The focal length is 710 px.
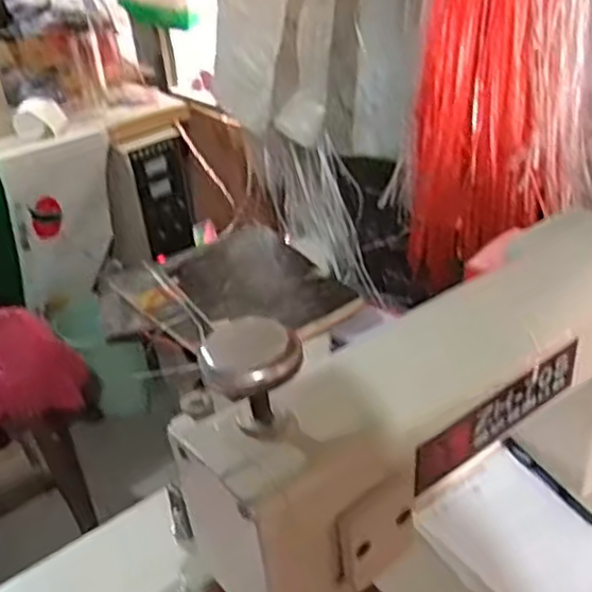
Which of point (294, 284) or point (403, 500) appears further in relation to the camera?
point (294, 284)

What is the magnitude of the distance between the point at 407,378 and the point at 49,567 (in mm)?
452

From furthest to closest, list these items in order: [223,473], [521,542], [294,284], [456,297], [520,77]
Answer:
[294,284]
[520,77]
[521,542]
[456,297]
[223,473]

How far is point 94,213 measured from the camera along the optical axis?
175.2 centimetres

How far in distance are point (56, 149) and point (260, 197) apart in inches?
18.86

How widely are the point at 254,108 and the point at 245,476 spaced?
137.7 centimetres

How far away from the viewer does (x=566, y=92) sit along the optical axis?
1028 millimetres

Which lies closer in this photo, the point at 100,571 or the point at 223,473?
the point at 223,473

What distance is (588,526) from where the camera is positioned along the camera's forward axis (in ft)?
1.900

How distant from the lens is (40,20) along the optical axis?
1769 millimetres

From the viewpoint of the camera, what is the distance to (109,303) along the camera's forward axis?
5.427 feet

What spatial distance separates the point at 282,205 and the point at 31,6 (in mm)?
724

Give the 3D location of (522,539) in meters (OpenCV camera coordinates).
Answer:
(0.200, 0.214, 0.585)

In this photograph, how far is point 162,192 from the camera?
1776mm

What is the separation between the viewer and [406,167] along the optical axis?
3.804ft

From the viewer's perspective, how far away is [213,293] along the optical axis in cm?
154.0

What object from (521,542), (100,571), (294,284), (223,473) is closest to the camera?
(223,473)

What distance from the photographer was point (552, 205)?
3.553 feet

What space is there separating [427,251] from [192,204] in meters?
1.088

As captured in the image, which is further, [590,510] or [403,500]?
[590,510]

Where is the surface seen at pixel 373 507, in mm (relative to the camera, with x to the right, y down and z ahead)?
(46, 122, 394)

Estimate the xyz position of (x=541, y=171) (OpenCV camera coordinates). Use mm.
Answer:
(378, -188, 1066)
